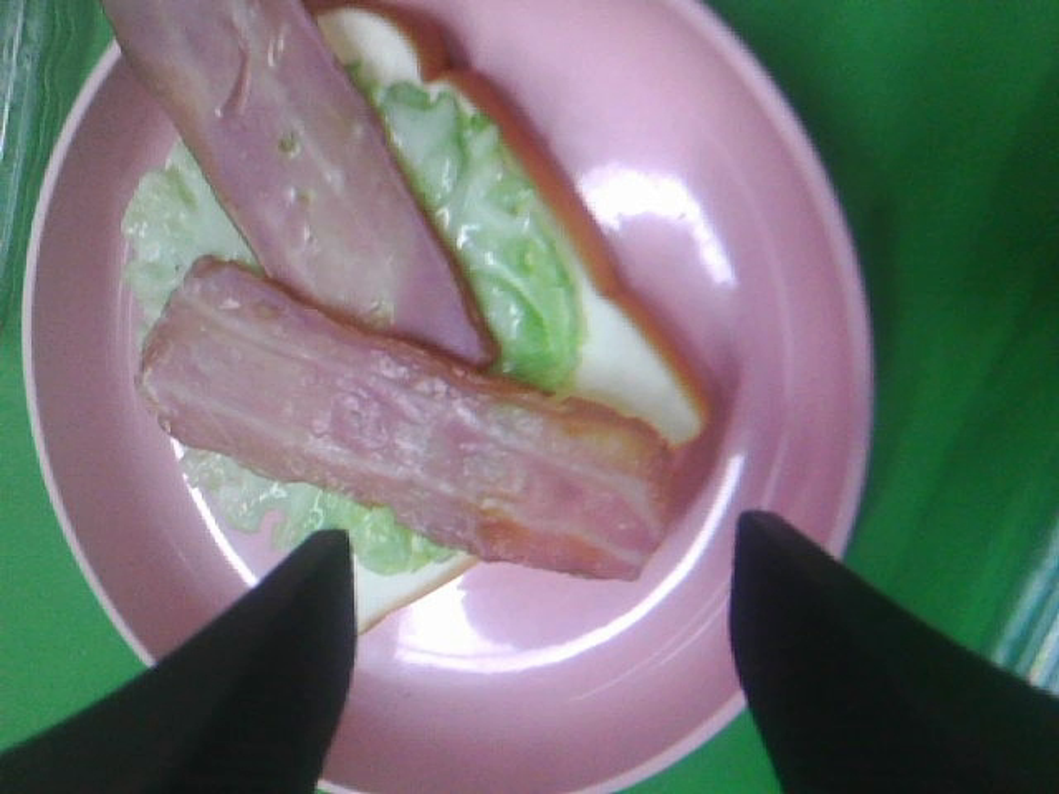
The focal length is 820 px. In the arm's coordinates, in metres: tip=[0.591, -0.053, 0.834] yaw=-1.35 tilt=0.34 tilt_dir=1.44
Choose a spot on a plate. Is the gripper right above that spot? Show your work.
Plate: pixel (520, 679)
Going straight down, the gripper lands at: (616, 439)
Gap right in the picture ≈ -0.025 m
Gap up in the picture ≈ -0.072 m
Picture right, in the arm's axes = (cos(yaw), sin(yaw)) = (cos(-1.35), sin(-1.35)) = (0.219, -0.976)
Picture up, in the arm's axes = (-sin(yaw), cos(yaw)) = (0.976, 0.219)
Move = gap right × picture right + gap up × picture up = -0.025 × (0.219, -0.976) + (-0.072) × (0.976, 0.219) = (-0.076, 0.009) m
Goal = tip + move = (0.591, -0.053) + (-0.076, 0.009) = (0.515, -0.044) m
Length of the move = √((-0.076)² + 0.009²) = 0.077 m
Lined up (within 0.02 m)? 0.077 ≥ 0.02, so no
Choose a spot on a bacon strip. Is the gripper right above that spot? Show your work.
Bacon strip: pixel (502, 470)
Going straight down, the gripper lands at: (616, 439)
Gap right in the picture ≈ -0.027 m
Gap up in the picture ≈ -0.011 m
Picture right, in the arm's axes = (cos(yaw), sin(yaw)) = (cos(-1.35), sin(-1.35)) = (0.219, -0.976)
Picture up, in the arm's axes = (-sin(yaw), cos(yaw)) = (0.976, 0.219)
Move = gap right × picture right + gap up × picture up = -0.027 × (0.219, -0.976) + (-0.011) × (0.976, 0.219) = (-0.017, 0.024) m
Goal = tip + move = (0.591, -0.053) + (-0.017, 0.024) = (0.574, -0.029) m
Length of the move = √((-0.017)² + 0.024²) = 0.029 m
Lined up (within 0.02 m)? 0.029 ≥ 0.02, so no
